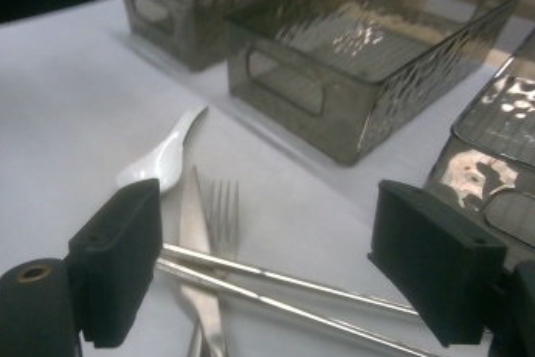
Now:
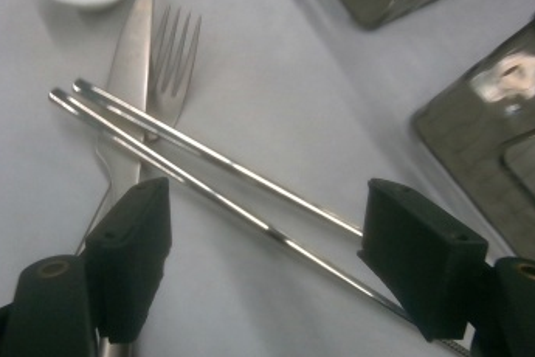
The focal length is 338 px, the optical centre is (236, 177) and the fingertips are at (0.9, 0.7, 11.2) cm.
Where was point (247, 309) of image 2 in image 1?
out of view
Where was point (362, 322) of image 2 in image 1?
out of view
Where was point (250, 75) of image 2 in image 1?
[279, 214]
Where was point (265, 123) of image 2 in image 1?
[301, 245]
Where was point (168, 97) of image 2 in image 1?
[223, 242]
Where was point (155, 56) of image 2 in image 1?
[208, 215]
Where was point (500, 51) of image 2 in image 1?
[443, 156]
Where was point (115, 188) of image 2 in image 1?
[202, 325]
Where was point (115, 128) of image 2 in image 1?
[191, 271]
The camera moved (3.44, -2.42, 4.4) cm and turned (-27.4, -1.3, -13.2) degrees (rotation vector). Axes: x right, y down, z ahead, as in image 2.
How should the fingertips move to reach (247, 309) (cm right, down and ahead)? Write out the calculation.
Match in image 1: out of view, so can't triangulate
Estimated depth ≈ 15.1 cm
Right of the camera = (x − centre x) × depth ÷ focal length = (247 − 236) × 15.1 ÷ 338 = 0.5 cm
Down from the camera = (y − centre y) × depth ÷ focal length = (309 − 177) × 15.1 ÷ 338 = 5.9 cm
From the fingertips = (right, down, depth) − fingertips = (0.5, 5.9, 15.1) − (0.9, 0.7, 11.2) = (-0.4, 5.2, 3.9) cm
Is that point where the fingertips would close? no
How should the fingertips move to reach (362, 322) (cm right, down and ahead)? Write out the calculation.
Match in image 1: out of view, so can't triangulate
Estimated depth ≈ 15.4 cm
Right of the camera = (x − centre x) × depth ÷ focal length = (362 − 236) × 15.4 ÷ 338 = 5.7 cm
Down from the camera = (y − centre y) × depth ÷ focal length = (322 − 177) × 15.4 ÷ 338 = 6.6 cm
From the fingertips = (right, down, depth) − fingertips = (5.7, 6.6, 15.4) − (0.9, 0.7, 11.2) = (4.8, 5.9, 4.2) cm
Is that point where the fingertips would close? no
